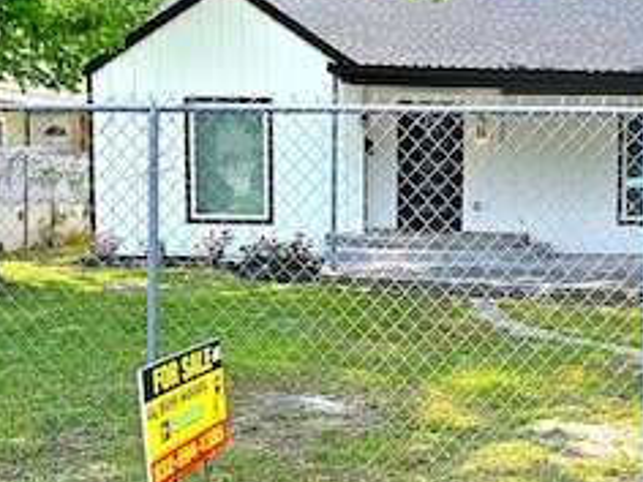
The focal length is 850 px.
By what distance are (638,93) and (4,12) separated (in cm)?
791

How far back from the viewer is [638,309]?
8.38 meters

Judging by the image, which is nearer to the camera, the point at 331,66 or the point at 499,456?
the point at 499,456

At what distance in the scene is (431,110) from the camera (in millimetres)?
3397

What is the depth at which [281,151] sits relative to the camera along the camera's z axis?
12.1 meters

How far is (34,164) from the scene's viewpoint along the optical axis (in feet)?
47.9

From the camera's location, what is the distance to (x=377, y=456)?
450cm

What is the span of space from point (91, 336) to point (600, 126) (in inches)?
321

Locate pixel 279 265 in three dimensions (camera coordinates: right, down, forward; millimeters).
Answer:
(-453, 296, 11046)

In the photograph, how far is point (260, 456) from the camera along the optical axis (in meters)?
4.61

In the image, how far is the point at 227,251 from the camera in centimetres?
1218

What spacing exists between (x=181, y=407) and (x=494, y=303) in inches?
242

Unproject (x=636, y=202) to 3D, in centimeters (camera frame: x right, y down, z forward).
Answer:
(472, -57, 1214)

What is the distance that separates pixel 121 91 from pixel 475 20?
5.53 m

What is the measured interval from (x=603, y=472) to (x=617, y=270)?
7363 mm

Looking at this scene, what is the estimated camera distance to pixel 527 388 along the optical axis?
570 centimetres

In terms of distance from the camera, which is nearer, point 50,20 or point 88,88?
point 50,20

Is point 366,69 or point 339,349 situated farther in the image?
point 366,69

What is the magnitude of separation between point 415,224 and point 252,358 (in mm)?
6889

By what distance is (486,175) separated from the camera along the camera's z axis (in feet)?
41.7

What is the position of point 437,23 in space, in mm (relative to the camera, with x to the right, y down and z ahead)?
(1898, -3585, 13780)

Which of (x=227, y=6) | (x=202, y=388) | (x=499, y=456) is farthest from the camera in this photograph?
(x=227, y=6)

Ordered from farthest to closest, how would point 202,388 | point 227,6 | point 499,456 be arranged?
point 227,6 → point 499,456 → point 202,388
